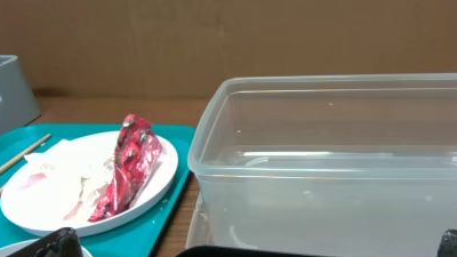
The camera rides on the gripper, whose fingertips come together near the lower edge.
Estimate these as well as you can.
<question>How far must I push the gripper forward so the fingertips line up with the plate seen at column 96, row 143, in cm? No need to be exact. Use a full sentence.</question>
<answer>Projected onto the approach axis, the distance from the fingertips to the plate seen at column 96, row 143 comes to 35 centimetres.</answer>
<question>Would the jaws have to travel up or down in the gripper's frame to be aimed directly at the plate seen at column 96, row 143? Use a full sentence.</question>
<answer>In the tool frame, the vertical direction toward the plate seen at column 96, row 143 is down.</answer>
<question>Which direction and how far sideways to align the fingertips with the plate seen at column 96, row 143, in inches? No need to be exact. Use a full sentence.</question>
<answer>The arm's lateral step to align the jaws with the plate seen at column 96, row 143 is 8 inches to the left.</answer>
